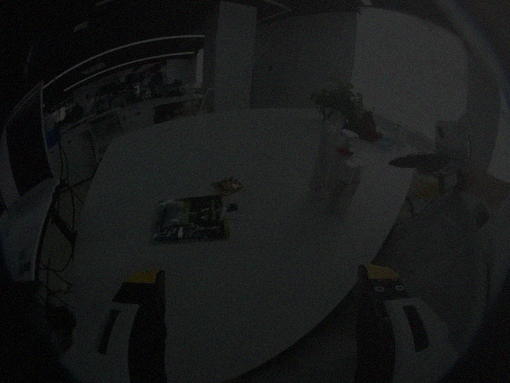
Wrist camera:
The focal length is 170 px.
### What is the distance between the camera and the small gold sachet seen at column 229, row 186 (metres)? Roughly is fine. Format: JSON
{"estimate_m": 0.41}

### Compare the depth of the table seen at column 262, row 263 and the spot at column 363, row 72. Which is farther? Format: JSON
{"estimate": "spot at column 363, row 72"}

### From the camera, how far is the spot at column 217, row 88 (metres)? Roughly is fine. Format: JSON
{"estimate_m": 2.38}

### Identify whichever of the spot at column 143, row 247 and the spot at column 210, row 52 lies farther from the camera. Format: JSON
{"estimate": "spot at column 210, row 52"}

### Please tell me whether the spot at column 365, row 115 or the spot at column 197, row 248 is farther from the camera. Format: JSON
{"estimate": "spot at column 365, row 115"}

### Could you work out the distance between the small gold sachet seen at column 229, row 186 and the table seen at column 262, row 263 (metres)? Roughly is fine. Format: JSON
{"estimate_m": 0.21}

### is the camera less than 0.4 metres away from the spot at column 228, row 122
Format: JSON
{"estimate": false}

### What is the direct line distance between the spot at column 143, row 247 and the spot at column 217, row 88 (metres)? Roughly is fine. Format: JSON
{"estimate_m": 2.83}

